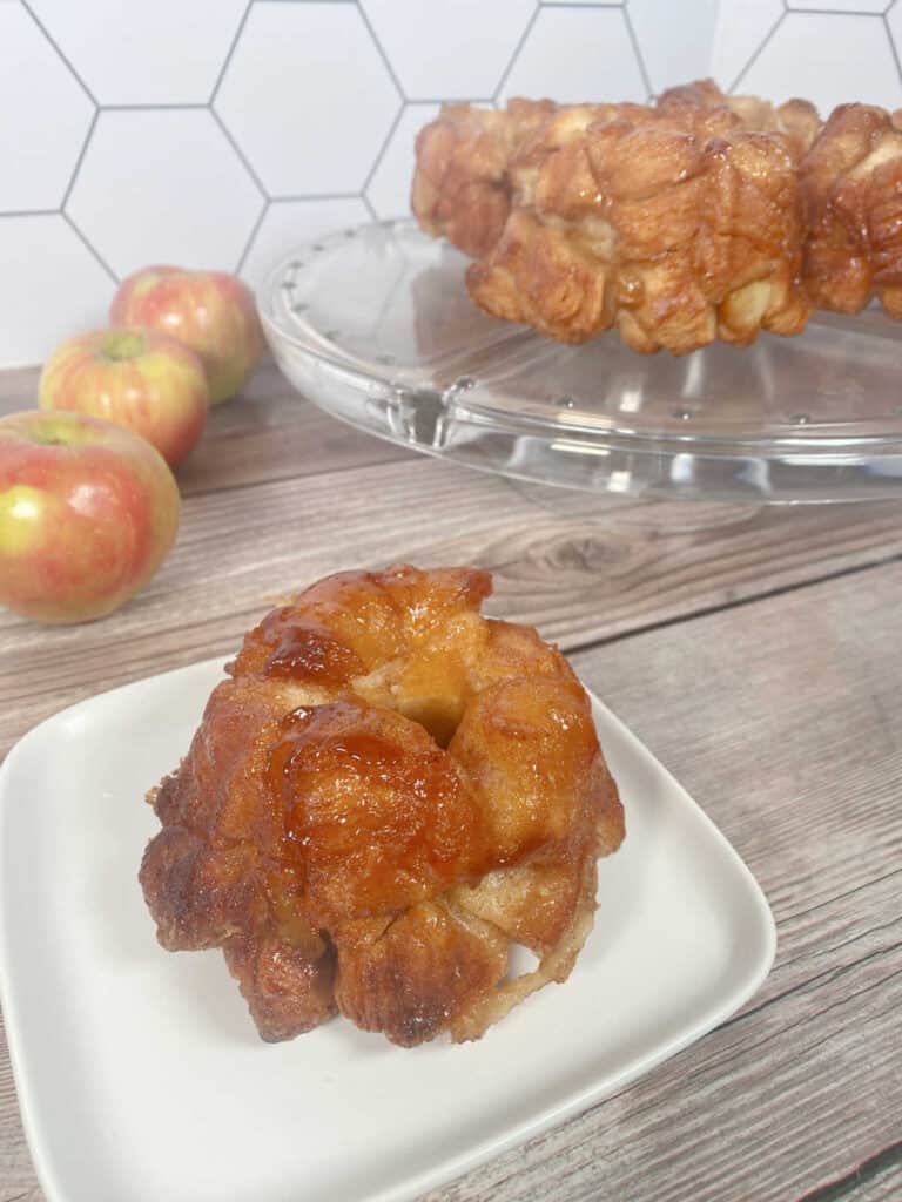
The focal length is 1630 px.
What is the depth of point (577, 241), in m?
0.559
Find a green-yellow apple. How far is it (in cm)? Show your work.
Position in the image: (132, 386)
Opposite edges: (49, 357), (206, 411)
Size in pixels = √((206 - 49)² + (411 - 357)²) = 166 px
Physical size ≈ 6.4 cm
Depth = focal length · physical size / size in pixels = 1630 · 6.4 / 166 = 62.8 cm
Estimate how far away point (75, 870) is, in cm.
45.6
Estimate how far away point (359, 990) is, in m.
0.421
